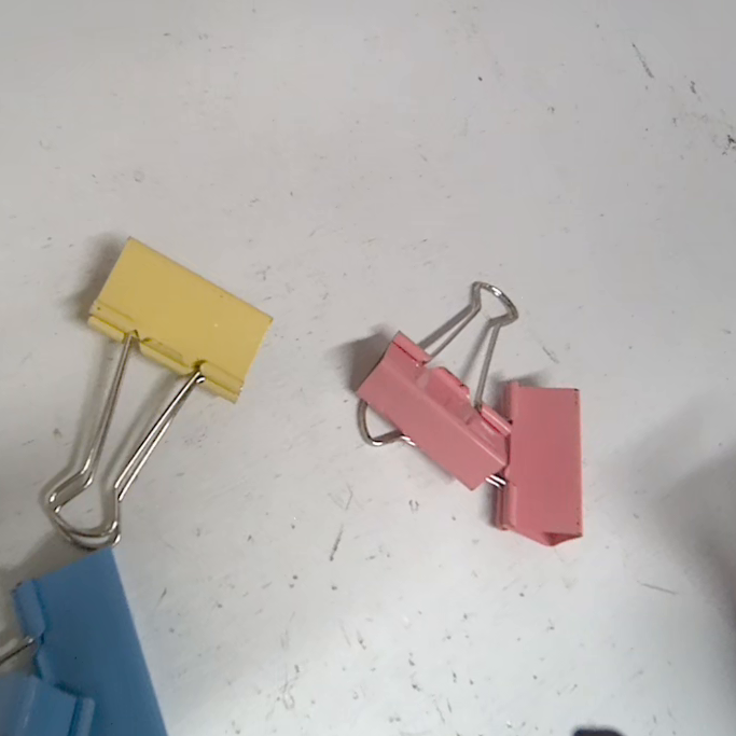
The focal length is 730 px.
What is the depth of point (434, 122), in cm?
31.6
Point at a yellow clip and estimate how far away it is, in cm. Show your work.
Location: (203, 329)
Edges: (108, 280), (254, 359)
Apparent span = √((254 − 108)² + (359 − 280)²) = 166 px
Actual span ≈ 5.0 cm
Depth = focal length × actual span / apparent span = 730 × 5.0 / 166 = 22.0 cm
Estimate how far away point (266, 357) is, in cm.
24.8
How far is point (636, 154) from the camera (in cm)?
35.8
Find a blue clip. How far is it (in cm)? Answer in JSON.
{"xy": [87, 662], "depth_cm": 18.3}
